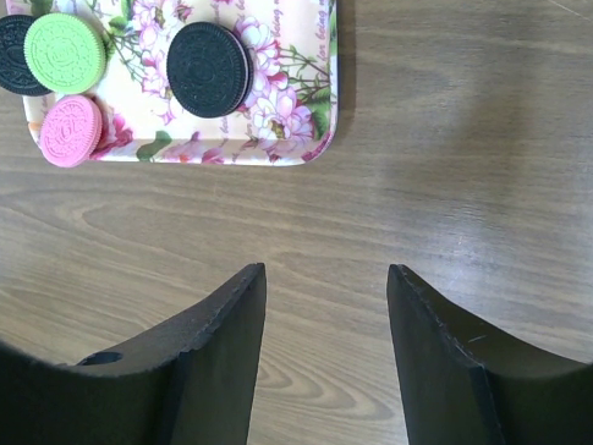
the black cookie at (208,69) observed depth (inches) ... 9.2
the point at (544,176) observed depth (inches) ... 7.4
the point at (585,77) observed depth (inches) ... 6.8
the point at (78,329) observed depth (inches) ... 14.5
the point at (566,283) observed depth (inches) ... 7.7
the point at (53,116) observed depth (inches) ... 11.7
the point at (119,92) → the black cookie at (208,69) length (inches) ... 3.1
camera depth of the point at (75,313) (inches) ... 14.4
